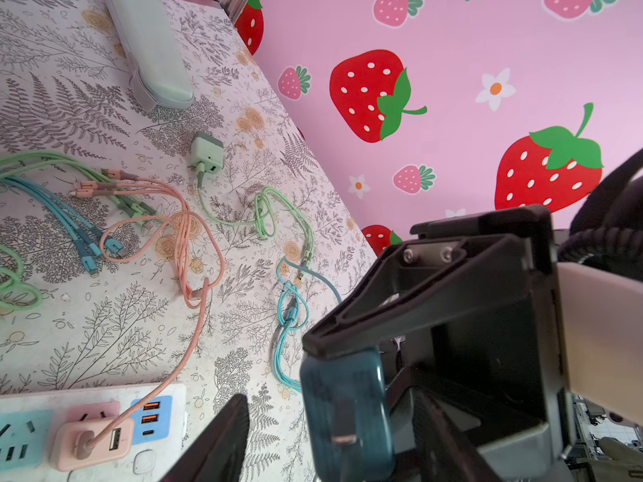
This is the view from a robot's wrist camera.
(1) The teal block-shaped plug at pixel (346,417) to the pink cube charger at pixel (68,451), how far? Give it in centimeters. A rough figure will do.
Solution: ~22 centimeters
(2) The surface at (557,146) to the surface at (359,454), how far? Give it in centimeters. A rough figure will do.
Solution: ~64 centimeters
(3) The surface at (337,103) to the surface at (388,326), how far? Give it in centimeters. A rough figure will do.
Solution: ~66 centimeters
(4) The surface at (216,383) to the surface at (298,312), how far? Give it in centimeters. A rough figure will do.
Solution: ~16 centimeters
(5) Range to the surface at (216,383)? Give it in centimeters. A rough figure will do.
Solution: The surface at (216,383) sits about 33 centimeters away.
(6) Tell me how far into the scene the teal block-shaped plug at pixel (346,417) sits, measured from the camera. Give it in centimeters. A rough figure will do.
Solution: It's 8 centimeters away.
